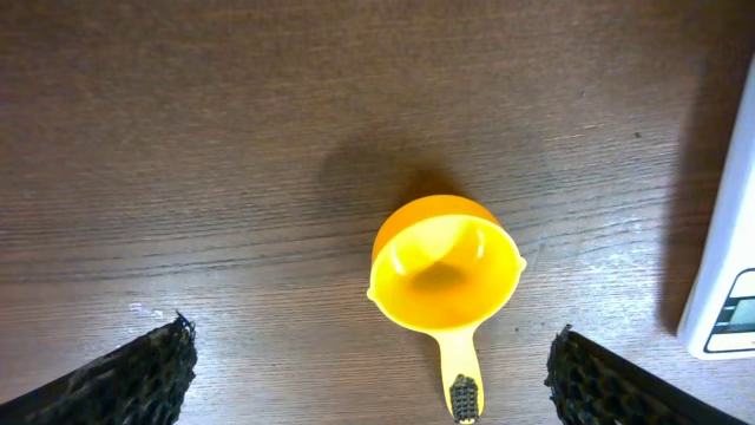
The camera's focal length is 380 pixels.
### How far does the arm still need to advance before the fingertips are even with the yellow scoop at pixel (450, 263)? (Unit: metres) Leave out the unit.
0.092

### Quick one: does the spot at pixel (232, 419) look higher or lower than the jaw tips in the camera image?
lower

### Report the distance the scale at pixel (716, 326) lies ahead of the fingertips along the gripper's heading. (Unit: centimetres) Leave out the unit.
7.6

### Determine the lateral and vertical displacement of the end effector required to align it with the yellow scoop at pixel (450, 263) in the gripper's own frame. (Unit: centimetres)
right: 3.7 / down: 3.6

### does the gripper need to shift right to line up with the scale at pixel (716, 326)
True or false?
true

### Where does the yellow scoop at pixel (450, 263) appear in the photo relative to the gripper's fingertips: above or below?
above

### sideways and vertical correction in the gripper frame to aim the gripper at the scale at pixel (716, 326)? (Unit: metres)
right: 0.171 / down: 0.063

